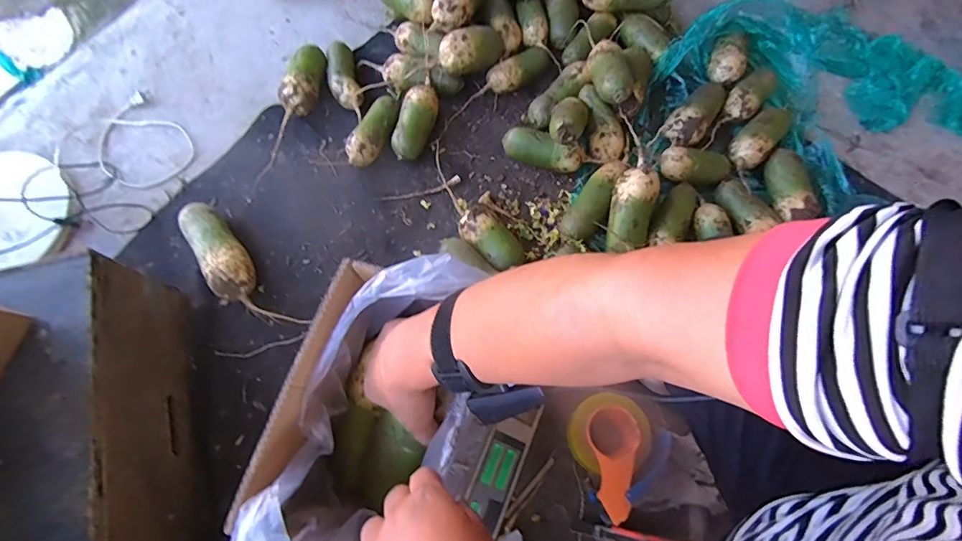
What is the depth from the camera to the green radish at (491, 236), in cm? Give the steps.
Opposite edges: (464, 214), (519, 265)
Real span across the view ≈ 13.9 cm
Apparent span = √((519 - 464)² + (265 - 214)²) = 75 px
Focal length ≈ 460 px
Distance = focal length · real span / apparent span = 460 · 13.9 / 75 = 85.3 cm
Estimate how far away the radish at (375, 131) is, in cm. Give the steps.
Opposite edges: (394, 97), (350, 164)
Real span across the view ≈ 16.4 cm
Apparent span = √((394 - 350)² + (164 - 97)²) = 80 px
Distance = focal length · real span / apparent span = 460 · 16.4 / 80 = 94.3 cm
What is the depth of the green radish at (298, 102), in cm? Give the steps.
Opposite edges: (295, 52), (261, 181)
Real span across the view ≈ 27.7 cm
Apparent span = √((295 - 261)² + (181 - 52)²) = 133 px
Distance = focal length · real span / apparent span = 460 · 27.7 / 133 = 95.8 cm
